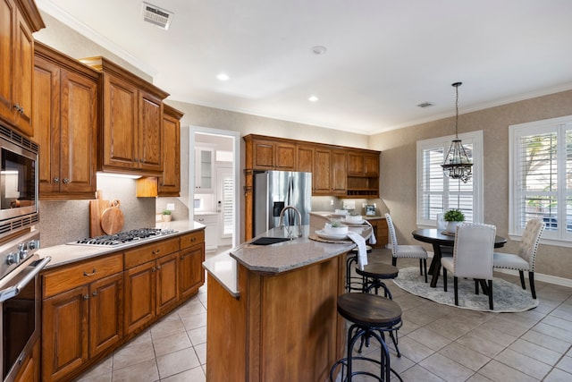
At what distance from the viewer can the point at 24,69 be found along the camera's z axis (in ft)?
4.58

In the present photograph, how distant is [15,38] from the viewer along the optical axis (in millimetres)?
1288

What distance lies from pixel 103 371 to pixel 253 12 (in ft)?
10.6

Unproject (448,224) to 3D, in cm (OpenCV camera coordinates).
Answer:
(245, 50, 395)

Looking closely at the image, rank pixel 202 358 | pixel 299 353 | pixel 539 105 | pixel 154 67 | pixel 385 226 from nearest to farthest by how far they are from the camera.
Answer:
pixel 299 353
pixel 202 358
pixel 154 67
pixel 539 105
pixel 385 226

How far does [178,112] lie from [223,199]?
131 inches

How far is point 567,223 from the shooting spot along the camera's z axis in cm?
382

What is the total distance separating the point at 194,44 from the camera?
286 cm

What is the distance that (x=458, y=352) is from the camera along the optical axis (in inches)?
90.6

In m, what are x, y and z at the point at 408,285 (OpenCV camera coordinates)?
(1.80, 1.39, 3.84)

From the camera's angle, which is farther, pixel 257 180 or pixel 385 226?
pixel 385 226

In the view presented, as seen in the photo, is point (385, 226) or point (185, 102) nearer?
point (185, 102)

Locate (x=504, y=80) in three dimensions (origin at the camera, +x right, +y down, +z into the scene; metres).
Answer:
(3.12, -1.57, 3.74)

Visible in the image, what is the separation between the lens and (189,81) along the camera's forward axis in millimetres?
3801

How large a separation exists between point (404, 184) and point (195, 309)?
5.04 meters

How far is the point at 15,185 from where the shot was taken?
49.1 inches

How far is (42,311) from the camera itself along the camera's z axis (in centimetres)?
168

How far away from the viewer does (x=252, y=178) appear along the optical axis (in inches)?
189

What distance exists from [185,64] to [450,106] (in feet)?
14.9

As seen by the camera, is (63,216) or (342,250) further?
(63,216)

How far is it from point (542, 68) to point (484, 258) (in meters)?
2.57

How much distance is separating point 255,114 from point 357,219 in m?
3.30

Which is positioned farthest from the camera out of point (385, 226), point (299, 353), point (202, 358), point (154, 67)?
point (385, 226)
